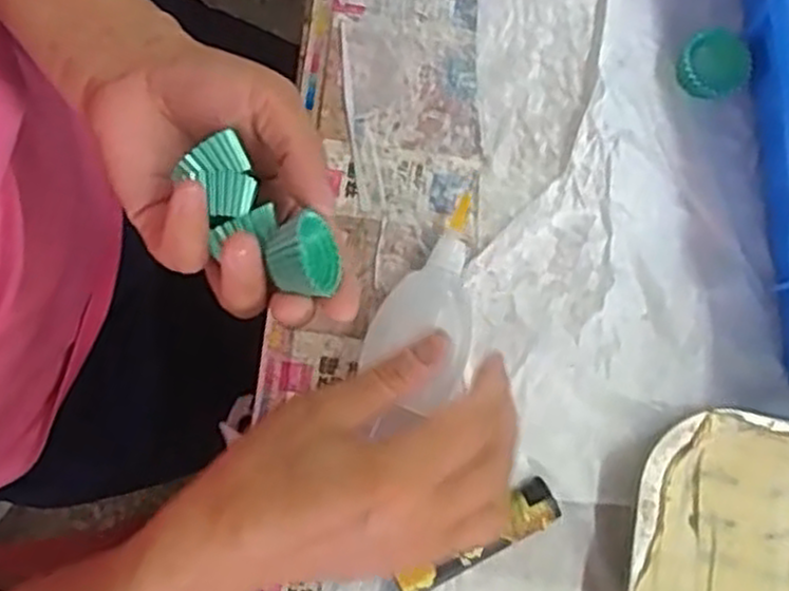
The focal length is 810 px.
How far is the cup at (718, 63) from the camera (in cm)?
39.0
